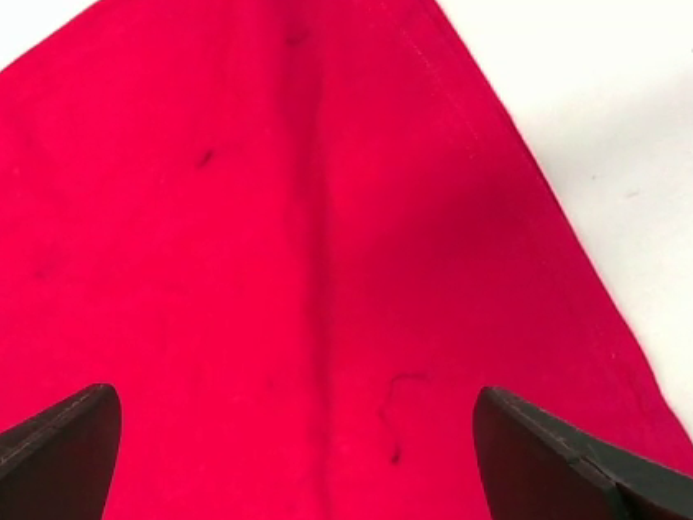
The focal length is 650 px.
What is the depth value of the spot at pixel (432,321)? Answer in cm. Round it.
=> 35 cm
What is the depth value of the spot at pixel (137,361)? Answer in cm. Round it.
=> 34 cm
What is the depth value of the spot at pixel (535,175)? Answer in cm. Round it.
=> 34 cm
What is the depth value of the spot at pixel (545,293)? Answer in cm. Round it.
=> 35 cm
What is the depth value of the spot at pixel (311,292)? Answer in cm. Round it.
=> 34 cm
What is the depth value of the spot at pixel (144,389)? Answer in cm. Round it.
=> 35 cm
